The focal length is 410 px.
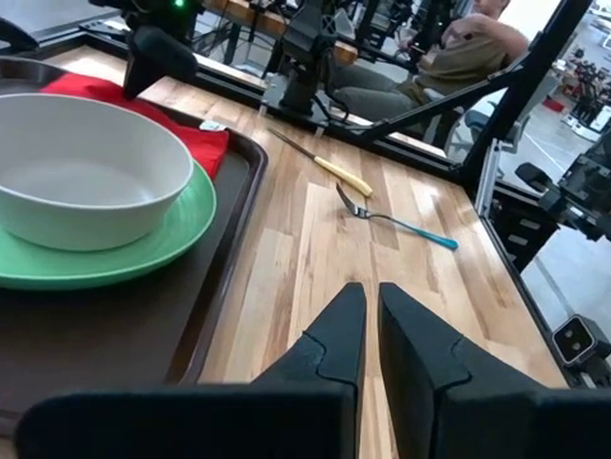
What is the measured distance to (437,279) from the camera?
50.5 cm

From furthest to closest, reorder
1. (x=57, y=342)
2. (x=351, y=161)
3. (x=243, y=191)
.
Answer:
1. (x=351, y=161)
2. (x=243, y=191)
3. (x=57, y=342)

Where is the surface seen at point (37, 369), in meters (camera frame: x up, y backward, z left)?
(-0.087, -0.267, 0.166)

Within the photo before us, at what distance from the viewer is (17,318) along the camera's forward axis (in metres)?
0.290

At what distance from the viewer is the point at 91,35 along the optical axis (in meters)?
0.724

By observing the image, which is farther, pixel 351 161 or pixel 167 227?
pixel 351 161

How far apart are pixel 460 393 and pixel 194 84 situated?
786mm

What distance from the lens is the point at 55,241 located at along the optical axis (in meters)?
0.317

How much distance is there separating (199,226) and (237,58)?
2.810m

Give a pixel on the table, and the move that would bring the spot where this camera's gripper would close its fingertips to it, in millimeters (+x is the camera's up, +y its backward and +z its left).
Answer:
(297, 255), offset (-8, -342, 27)

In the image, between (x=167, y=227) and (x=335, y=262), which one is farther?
(x=335, y=262)

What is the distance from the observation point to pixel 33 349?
0.906 ft

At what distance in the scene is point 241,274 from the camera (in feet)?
1.313

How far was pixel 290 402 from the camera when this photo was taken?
0.114 ft

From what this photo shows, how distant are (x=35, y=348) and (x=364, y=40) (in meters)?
2.479

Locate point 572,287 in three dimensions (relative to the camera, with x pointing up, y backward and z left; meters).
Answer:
(-0.382, -2.568, -1.759)

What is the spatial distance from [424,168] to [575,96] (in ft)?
16.387

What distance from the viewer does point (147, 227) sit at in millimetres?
348
